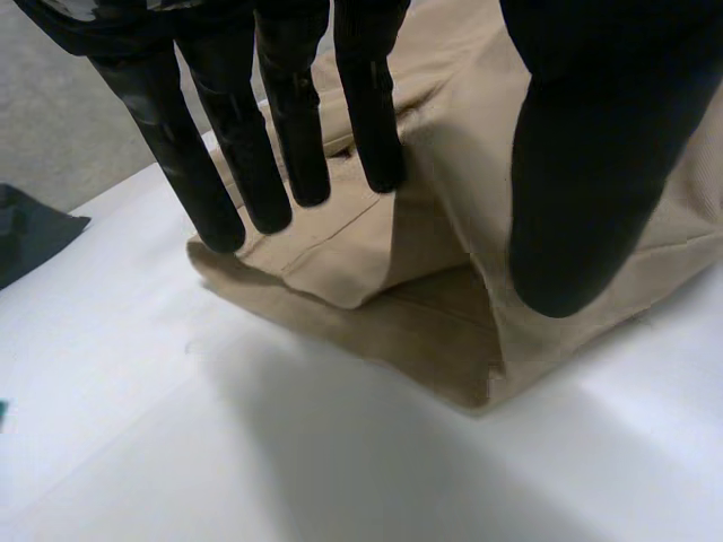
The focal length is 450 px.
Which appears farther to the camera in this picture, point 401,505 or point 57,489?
point 57,489

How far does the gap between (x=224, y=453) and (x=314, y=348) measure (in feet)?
0.185

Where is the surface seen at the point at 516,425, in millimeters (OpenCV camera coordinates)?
(51, 50, 146)

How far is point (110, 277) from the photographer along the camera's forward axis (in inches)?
13.53

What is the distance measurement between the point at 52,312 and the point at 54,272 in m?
0.085

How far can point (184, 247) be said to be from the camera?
0.335m

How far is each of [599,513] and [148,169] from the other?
660mm

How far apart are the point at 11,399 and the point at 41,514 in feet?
0.353

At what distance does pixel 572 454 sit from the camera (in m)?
0.135

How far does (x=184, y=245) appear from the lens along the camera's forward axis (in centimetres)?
33.9

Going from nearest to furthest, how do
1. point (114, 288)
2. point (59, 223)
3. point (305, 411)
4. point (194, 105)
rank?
point (305, 411), point (114, 288), point (59, 223), point (194, 105)

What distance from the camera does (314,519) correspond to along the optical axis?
0.463ft

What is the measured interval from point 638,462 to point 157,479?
0.560ft

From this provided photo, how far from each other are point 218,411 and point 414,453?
91 mm

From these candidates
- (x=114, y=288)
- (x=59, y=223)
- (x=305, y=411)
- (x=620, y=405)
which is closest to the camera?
(x=620, y=405)

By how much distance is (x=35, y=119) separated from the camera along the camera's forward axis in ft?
1.863

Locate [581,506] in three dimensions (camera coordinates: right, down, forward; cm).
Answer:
(6.1, 6.5, 12.3)

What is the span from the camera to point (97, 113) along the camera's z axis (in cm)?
60.5

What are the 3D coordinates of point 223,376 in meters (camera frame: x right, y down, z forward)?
(-0.065, 0.048, 0.208)

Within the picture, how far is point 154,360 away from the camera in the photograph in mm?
236

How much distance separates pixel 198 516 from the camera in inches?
6.16

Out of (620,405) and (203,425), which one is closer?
(620,405)

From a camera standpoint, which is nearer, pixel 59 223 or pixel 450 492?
pixel 450 492
